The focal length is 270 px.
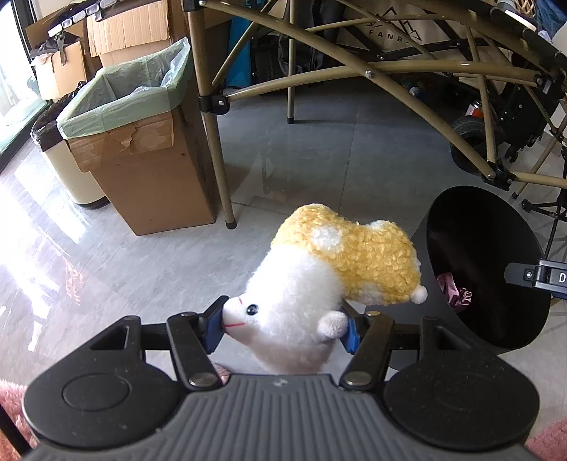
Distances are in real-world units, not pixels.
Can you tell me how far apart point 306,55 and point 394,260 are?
2.329 feet

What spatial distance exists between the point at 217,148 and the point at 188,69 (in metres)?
0.165

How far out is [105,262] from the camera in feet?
1.761

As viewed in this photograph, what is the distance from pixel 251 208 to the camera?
0.616 metres

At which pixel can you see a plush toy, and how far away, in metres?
(319, 280), 0.136 metres

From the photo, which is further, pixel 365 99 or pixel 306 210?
pixel 365 99

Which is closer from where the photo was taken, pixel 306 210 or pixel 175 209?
pixel 306 210

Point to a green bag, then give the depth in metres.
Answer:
(134,117), 0.312 metres

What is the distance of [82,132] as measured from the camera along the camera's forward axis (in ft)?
0.981

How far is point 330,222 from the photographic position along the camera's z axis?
6.28 inches

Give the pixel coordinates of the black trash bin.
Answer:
(493, 270)

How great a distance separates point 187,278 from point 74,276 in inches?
13.10

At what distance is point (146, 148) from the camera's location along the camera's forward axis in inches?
14.13

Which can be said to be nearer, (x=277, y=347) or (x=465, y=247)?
(x=277, y=347)

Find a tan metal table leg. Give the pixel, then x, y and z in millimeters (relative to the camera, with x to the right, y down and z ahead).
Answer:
(215, 142), at (-104, -148, 388)

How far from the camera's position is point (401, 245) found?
6.00 inches

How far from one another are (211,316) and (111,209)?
2.259 ft

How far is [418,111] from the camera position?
23.3cm

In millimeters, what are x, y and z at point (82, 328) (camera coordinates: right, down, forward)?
(-452, 207, 446)

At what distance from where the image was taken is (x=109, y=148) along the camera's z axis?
33.6 cm

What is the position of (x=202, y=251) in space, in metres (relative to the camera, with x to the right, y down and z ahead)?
(-0.173, 0.032, 0.555)
